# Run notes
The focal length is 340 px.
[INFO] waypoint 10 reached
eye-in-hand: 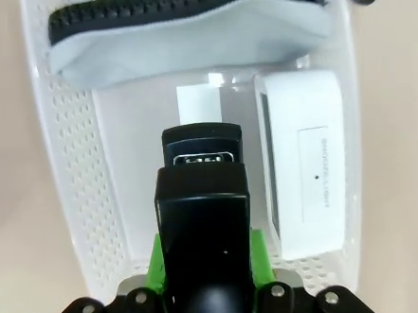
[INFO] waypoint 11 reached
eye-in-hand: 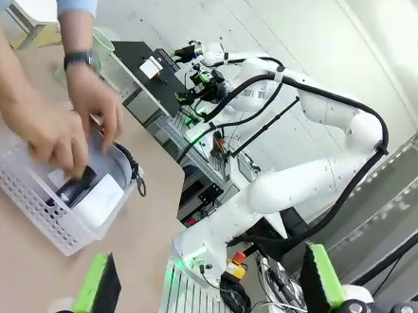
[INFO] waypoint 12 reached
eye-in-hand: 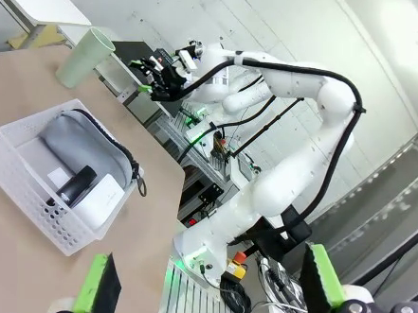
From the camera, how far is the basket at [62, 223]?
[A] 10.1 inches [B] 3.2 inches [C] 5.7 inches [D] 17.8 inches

D

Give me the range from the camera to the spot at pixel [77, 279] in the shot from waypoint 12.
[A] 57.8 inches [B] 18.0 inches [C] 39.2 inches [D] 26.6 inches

B

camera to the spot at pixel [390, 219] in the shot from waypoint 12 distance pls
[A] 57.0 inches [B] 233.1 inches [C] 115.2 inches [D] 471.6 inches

C

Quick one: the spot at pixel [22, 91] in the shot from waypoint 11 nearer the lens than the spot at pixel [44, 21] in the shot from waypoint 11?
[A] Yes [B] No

A

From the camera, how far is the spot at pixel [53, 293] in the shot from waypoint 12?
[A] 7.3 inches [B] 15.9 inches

B

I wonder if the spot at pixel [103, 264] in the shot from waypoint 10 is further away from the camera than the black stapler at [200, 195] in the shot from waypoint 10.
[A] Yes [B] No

A

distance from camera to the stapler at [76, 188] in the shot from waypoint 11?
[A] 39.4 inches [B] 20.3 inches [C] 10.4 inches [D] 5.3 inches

B

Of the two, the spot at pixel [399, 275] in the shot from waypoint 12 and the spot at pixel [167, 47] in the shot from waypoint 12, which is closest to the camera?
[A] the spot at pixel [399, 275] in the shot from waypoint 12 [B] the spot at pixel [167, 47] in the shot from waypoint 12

A

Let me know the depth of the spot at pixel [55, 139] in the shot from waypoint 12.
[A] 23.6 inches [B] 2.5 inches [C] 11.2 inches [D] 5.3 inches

A

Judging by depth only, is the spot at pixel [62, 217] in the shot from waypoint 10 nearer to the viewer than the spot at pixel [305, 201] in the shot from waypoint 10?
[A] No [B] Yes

A

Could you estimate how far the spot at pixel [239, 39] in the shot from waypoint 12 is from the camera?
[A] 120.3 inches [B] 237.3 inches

A

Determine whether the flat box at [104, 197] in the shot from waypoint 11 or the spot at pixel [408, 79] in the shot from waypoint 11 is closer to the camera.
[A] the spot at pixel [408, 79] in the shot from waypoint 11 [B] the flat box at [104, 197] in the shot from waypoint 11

B

